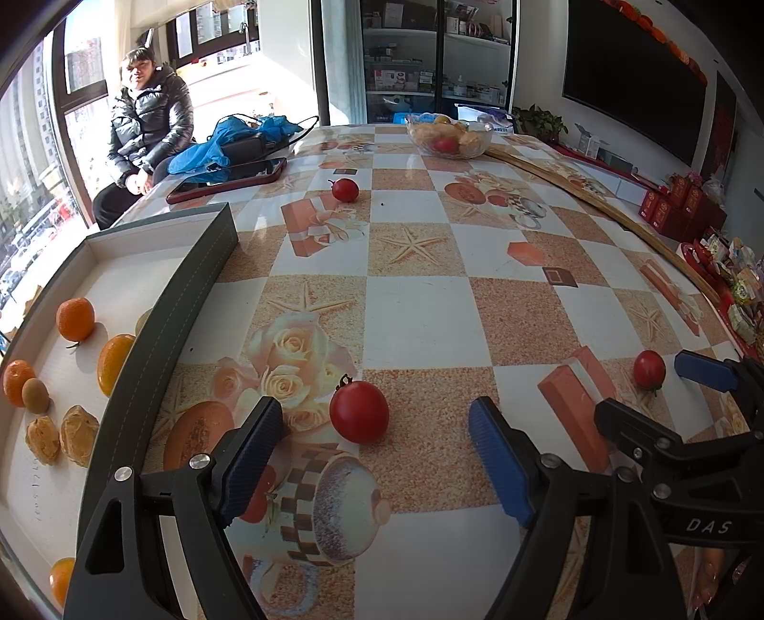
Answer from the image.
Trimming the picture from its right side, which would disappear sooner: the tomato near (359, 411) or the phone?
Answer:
The tomato
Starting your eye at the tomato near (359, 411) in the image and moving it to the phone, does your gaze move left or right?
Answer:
Left
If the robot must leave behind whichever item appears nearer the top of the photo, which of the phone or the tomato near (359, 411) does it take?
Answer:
The tomato
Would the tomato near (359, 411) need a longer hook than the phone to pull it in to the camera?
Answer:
No
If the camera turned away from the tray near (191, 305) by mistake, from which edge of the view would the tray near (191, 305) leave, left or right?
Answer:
Left
